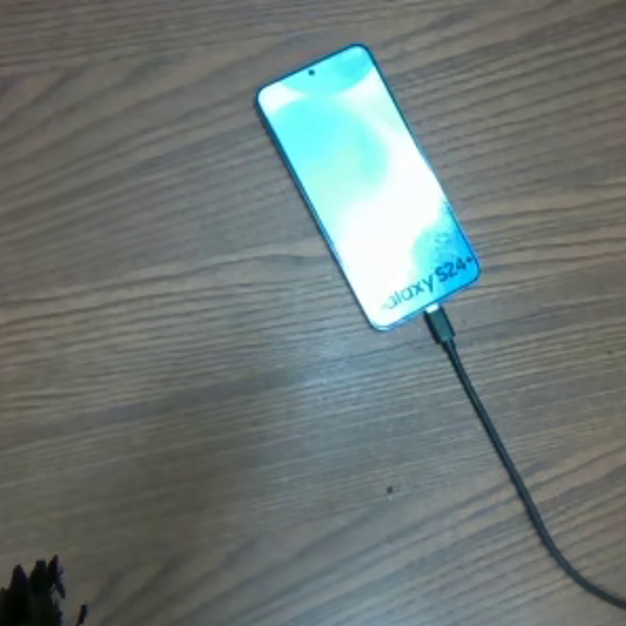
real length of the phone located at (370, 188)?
157 mm

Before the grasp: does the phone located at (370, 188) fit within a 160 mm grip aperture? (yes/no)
yes

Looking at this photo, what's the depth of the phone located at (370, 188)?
403 mm

